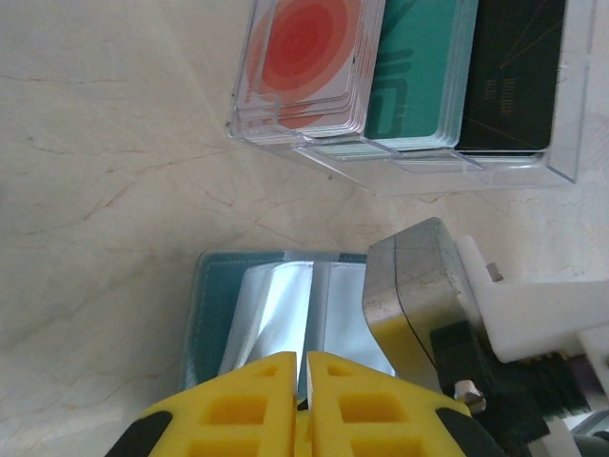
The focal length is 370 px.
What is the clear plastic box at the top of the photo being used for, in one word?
Storage
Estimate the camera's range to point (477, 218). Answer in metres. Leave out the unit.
0.284
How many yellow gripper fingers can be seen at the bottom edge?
Two yellow fingers
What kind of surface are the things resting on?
They are on a pale, marble-look surface with thin reddish-brown veins.
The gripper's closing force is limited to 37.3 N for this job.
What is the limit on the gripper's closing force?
The closing force is limited to 37.3 N.
